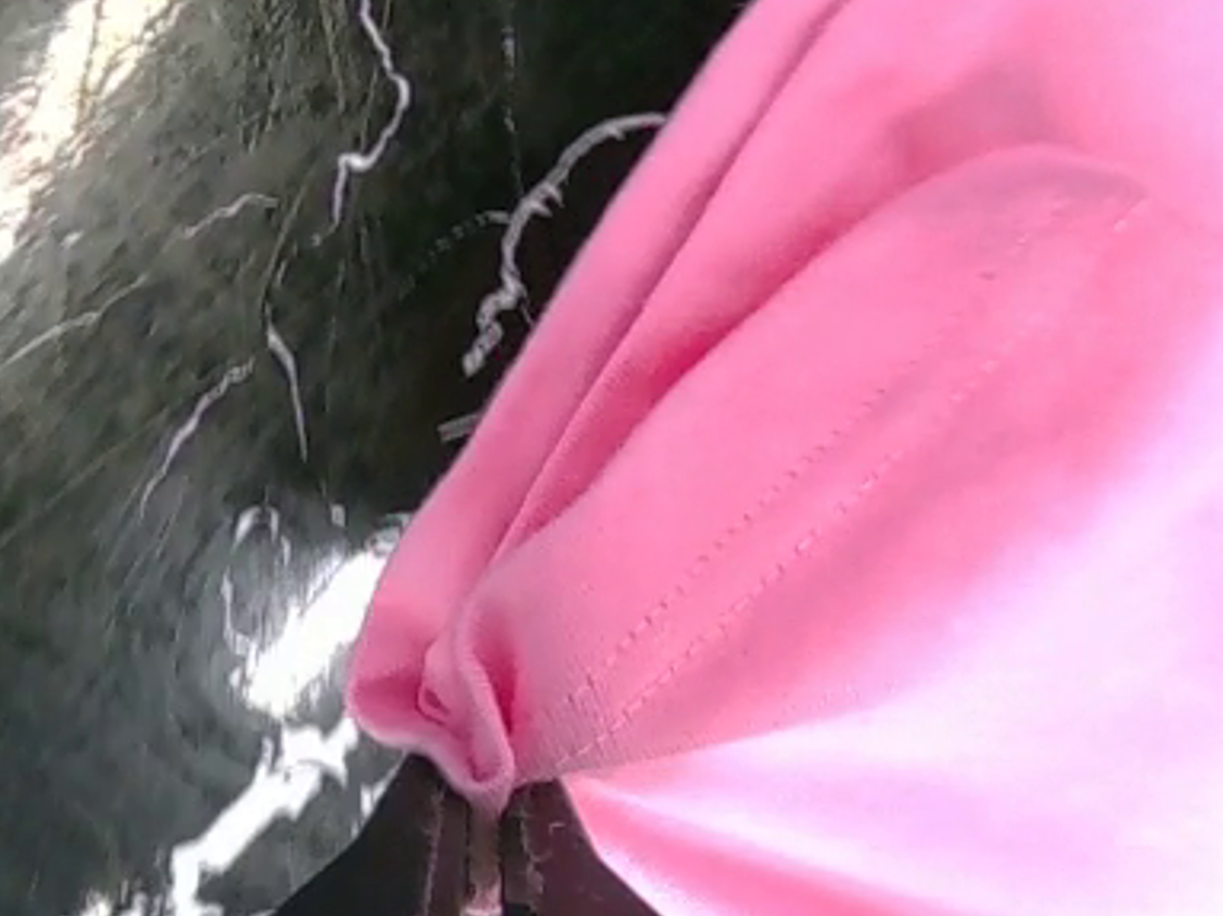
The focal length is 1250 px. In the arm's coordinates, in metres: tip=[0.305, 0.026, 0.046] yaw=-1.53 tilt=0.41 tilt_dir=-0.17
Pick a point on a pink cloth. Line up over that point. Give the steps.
Pink cloth: pixel (972, 528)
Where the gripper would land: (490, 789)
Gap right in the picture ≈ 0.060 m
Gap up in the picture ≈ 0.027 m
Picture right, in the arm's axes = (cos(yaw), sin(yaw)) = (cos(-1.53), sin(-1.53)) = (0.041, -0.999)
Picture up, in the arm's axes = (-sin(yaw), cos(yaw)) = (0.999, 0.041)
Move = gap right · picture right + gap up · picture up = 0.060 · (0.041, -0.999) + 0.027 · (0.999, 0.041) = (0.029, -0.059) m
Target = tip + move = (0.305, 0.026) + (0.029, -0.059) = (0.334, -0.033) m
Length of the move = √(0.029² + (-0.059)²) = 0.066 m
Lined up to begin with (within 0.02 m)? 0.066 ≥ 0.02, so no
